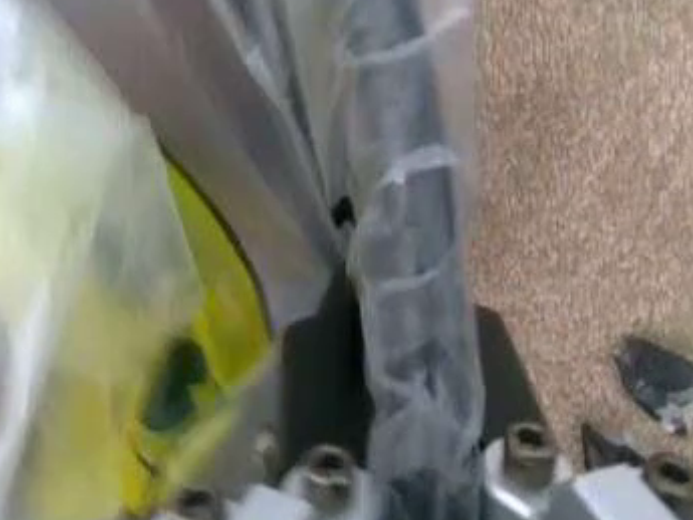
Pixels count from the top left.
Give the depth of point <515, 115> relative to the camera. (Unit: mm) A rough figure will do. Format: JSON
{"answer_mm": 329}
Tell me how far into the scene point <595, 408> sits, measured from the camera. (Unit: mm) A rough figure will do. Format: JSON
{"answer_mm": 308}
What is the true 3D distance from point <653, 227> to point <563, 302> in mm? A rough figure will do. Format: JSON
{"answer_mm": 48}
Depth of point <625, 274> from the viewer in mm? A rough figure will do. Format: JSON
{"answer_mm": 313}
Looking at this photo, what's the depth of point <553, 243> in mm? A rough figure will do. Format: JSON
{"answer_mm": 319}
